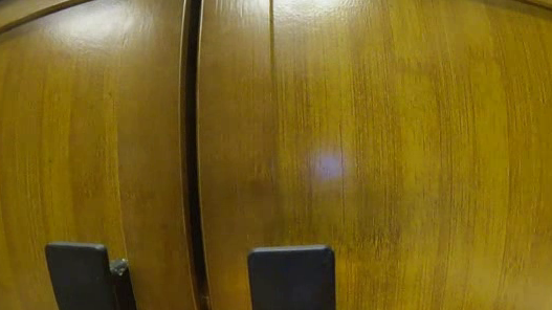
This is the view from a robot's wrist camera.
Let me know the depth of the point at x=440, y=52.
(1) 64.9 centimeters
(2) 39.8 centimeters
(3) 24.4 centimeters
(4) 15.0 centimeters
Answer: (4) 15.0 centimeters
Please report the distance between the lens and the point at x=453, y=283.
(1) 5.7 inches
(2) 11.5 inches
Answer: (1) 5.7 inches
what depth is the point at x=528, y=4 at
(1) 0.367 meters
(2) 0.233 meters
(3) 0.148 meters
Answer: (3) 0.148 meters
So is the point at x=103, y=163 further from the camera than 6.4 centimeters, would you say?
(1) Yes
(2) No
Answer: (1) Yes
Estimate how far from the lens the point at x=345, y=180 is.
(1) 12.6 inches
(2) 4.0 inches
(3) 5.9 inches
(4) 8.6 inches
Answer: (3) 5.9 inches
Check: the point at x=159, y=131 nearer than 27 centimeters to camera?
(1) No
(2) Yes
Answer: (2) Yes
